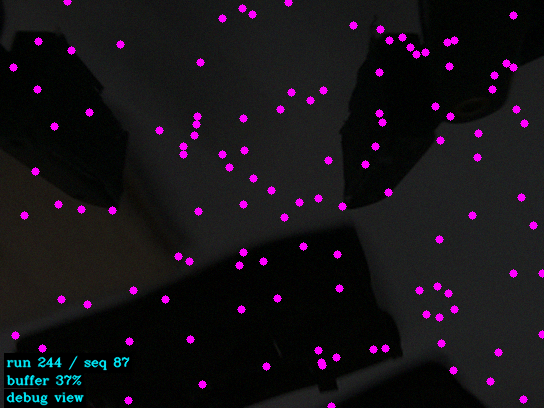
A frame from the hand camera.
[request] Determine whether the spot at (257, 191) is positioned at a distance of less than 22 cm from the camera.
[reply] yes
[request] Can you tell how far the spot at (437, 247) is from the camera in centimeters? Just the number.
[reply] 16.9
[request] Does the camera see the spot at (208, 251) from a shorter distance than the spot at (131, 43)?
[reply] no
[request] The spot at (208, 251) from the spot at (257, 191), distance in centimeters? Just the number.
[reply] 3.6
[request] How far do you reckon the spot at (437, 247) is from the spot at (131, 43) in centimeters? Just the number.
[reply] 15.0
